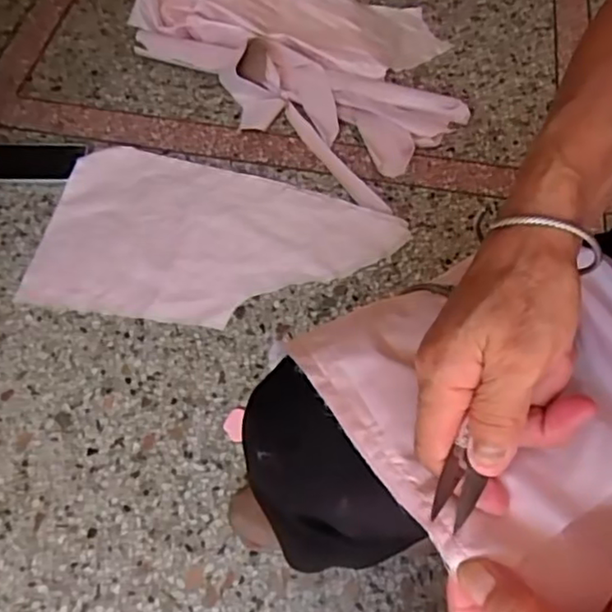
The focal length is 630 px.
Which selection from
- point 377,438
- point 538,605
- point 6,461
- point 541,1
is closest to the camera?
point 538,605

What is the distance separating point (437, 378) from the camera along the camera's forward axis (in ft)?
0.916

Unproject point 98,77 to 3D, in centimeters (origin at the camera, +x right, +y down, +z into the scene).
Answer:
(-35.8, -39.6, 110.9)

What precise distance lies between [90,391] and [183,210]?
0.983 ft

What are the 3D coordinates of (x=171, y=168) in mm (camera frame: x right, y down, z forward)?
(-211, -218, 1005)

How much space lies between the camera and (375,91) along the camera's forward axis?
107.1 cm

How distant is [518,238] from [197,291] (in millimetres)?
673

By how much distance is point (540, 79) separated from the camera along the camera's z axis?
1113 millimetres

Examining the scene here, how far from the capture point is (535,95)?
109.0 cm

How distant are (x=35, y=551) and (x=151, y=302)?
0.333 meters

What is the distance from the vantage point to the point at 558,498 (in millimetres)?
293

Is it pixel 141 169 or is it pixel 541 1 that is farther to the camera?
pixel 541 1

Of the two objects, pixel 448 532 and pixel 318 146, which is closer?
pixel 448 532

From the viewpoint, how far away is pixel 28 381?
841 millimetres

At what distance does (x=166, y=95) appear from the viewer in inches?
43.15

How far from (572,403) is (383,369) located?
0.097 m

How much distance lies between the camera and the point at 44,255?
0.934 m

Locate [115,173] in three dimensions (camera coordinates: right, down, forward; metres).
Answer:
(-0.293, -0.206, 0.994)

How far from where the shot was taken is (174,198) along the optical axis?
967 millimetres

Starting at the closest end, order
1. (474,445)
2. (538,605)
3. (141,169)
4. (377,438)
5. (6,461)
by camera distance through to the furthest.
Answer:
(538,605) → (474,445) → (377,438) → (6,461) → (141,169)

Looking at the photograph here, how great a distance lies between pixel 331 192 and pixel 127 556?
583mm

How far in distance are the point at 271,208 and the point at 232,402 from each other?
0.319m

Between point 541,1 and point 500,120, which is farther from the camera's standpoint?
point 541,1
